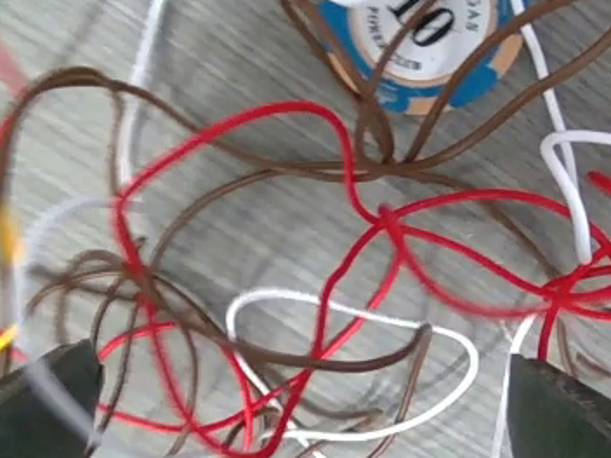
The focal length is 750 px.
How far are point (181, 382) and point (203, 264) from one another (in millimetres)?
39

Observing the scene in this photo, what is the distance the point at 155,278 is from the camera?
0.188 metres

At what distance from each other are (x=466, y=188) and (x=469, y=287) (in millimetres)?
26

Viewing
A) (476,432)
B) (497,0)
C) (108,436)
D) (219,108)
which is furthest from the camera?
(108,436)

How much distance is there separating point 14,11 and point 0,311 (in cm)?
8.1

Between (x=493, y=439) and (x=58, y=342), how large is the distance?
121 mm

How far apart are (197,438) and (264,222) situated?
0.240 feet

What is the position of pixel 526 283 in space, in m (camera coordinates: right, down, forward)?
(0.051, 0.013, 0.173)

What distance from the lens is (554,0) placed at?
13.9 cm

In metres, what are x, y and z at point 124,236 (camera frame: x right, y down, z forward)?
(-0.044, 0.002, 0.183)

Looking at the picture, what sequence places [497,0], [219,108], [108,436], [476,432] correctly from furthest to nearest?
[108,436], [476,432], [219,108], [497,0]

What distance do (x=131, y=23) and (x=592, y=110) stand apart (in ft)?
0.318

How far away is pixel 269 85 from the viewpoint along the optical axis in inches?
6.37

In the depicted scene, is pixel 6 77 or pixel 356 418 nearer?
pixel 6 77

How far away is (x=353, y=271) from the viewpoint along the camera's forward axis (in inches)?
7.09

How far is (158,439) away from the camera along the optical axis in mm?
215

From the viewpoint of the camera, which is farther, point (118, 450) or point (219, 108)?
point (118, 450)

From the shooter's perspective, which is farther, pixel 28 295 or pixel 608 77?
pixel 28 295

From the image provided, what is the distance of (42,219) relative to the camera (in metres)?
0.186

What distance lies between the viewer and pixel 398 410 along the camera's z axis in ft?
0.647

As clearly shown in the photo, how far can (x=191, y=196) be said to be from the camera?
0.177m

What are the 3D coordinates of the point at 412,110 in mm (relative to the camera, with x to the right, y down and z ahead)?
(22, -24, 157)

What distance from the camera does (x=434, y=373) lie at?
190 millimetres
